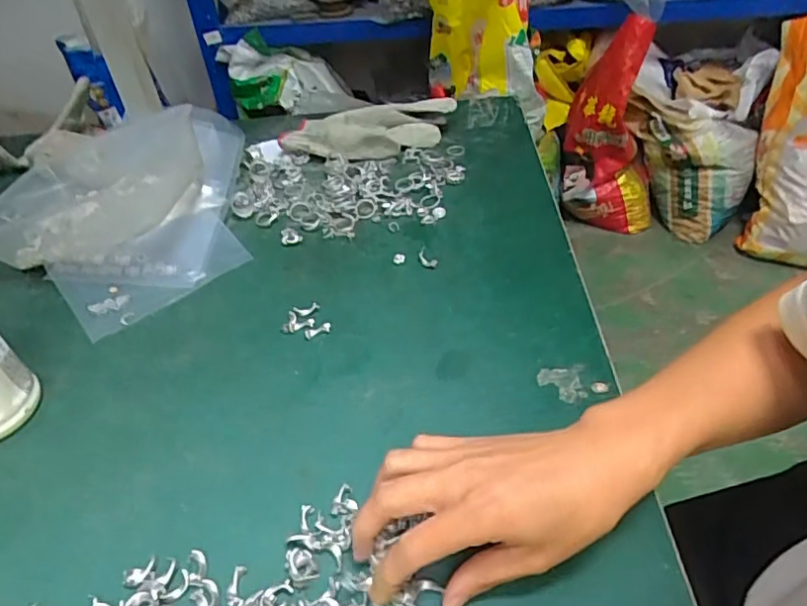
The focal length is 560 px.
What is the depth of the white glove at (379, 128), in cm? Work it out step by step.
Endpoints: (278, 141), (441, 124)
Real size ≈ 19.1 cm
Size in the image = √((441 - 278)² + (141 - 124)²) = 164 px
Distance = focal length · real size / size in the image = 560 · 19.1 / 164 = 65.2 cm
